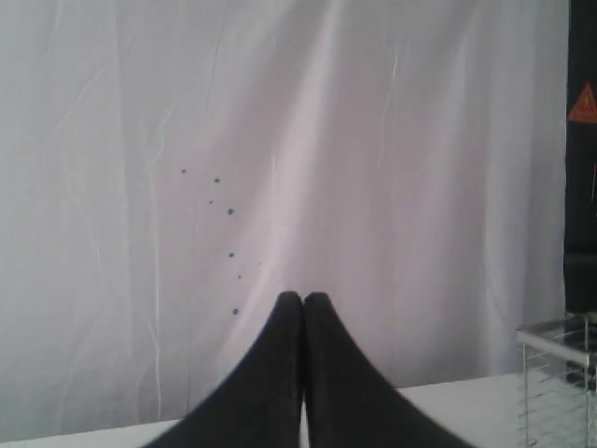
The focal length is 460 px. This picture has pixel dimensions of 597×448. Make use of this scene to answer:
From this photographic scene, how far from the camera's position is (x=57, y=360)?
2.392 ft

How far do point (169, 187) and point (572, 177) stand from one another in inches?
30.67

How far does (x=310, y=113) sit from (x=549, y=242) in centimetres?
58.4

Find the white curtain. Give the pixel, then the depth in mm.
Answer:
(141, 139), 722 mm

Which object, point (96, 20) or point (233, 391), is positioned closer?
point (233, 391)

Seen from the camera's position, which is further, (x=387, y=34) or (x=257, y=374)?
(x=387, y=34)

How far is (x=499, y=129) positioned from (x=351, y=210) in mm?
333

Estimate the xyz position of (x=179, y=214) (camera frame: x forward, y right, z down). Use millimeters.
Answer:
(748, -192, 18)

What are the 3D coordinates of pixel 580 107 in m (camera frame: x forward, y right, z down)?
(0.883, 0.539, -0.182)

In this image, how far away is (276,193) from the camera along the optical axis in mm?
786

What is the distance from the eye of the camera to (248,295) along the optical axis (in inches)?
31.22

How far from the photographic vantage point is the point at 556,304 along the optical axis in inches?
39.37

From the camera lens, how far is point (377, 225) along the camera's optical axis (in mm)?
852

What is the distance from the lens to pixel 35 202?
0.698 metres

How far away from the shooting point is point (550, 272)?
981 millimetres

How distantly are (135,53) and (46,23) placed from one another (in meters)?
0.128

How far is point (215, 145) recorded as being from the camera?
751mm

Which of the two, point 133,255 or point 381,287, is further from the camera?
point 381,287
